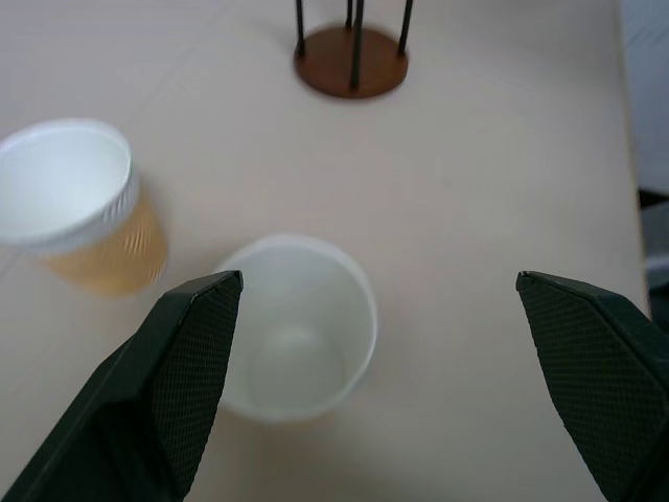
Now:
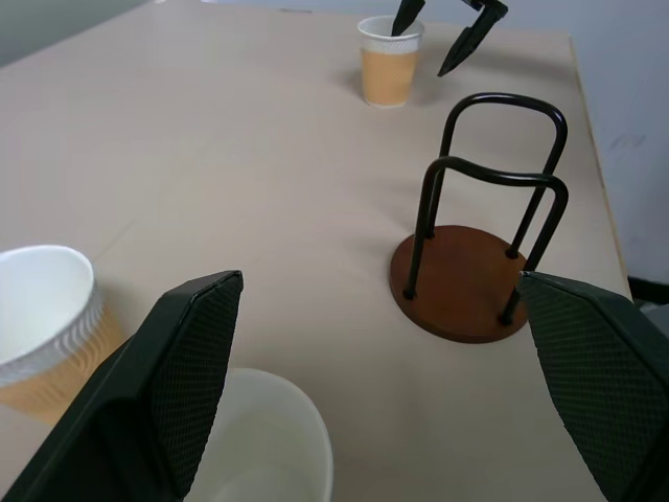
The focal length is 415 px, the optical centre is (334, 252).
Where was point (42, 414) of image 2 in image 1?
[92, 286]
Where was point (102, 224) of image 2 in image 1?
[110, 112]
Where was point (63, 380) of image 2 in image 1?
[110, 254]
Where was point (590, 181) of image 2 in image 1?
[609, 73]
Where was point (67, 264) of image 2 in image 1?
[97, 145]
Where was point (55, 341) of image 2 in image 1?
[103, 216]
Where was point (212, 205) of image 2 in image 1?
[222, 93]
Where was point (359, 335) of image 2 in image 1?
[376, 221]
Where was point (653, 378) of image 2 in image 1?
on the gripper
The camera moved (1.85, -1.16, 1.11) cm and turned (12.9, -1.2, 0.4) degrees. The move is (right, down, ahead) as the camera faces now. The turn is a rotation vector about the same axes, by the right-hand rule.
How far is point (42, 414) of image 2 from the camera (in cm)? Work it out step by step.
In image 1: (92, 286)
Lens distortion: small
With the camera's turn undone = (92, 286) rotated by (-12.9, 1.2, -0.4) degrees = (93, 384)
Shift in x = 93 - 42 = 51 px
Pixels from centre = 93 - 334 = -241 px
Depth = (focal length × move right - pixels from centre × move ahead) / shift = (415 × 1.85 - (-241) × 1.11) / 51 = (767.75 - (-267.51)) / 51 = 1035.26 / 51 = 20.3 cm
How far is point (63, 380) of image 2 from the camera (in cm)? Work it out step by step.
In image 1: (110, 254)
Lens distortion: small
With the camera's turn undone = (110, 254) rotated by (-12.9, 1.2, -0.4) degrees = (116, 350)
Shift in x = 116 - 63 = 53 px
Pixels from centre = 116 - 334 = -218 px
Depth = (focal length × move right - pixels from centre × move ahead) / shift = (415 × 1.85 - (-218) × 1.11) / 53 = (767.75 - (-241.98)) / 53 = 1009.73 / 53 = 19.1 cm
